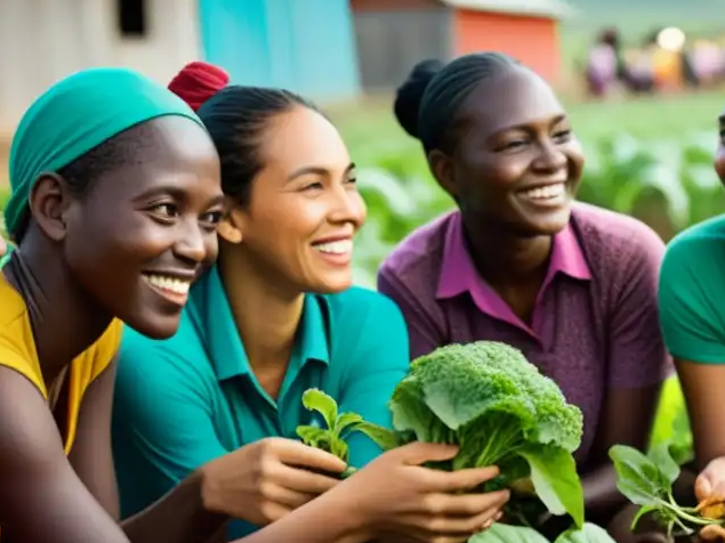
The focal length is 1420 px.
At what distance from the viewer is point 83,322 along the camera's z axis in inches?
97.3

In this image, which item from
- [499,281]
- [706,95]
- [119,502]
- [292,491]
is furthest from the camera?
[706,95]

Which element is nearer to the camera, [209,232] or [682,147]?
[209,232]

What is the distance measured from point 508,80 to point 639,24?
2188 inches

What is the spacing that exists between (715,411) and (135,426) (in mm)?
1217

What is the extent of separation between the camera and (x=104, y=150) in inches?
94.4

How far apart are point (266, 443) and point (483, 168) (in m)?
1.16

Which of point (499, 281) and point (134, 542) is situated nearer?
point (134, 542)

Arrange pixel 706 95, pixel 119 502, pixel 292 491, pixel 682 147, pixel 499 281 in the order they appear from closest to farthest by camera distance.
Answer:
pixel 292 491 → pixel 119 502 → pixel 499 281 → pixel 682 147 → pixel 706 95

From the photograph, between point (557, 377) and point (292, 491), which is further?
point (557, 377)

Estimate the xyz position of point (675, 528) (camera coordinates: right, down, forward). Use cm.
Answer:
(72, 59, 326)

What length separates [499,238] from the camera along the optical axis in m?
3.43

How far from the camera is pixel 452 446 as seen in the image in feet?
7.59

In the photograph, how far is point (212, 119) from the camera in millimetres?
2950

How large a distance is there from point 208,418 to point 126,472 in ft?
0.80

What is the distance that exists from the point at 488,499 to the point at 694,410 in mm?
919

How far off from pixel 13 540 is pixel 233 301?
83cm

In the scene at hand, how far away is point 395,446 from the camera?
244 centimetres

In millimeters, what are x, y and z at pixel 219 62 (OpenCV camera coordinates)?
(-1718, -2524, 17240)

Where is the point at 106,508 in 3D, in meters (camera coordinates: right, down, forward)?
(-0.47, 0.44, 2.65)

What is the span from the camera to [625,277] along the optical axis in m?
3.46

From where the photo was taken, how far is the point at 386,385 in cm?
301

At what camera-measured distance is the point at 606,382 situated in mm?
3476
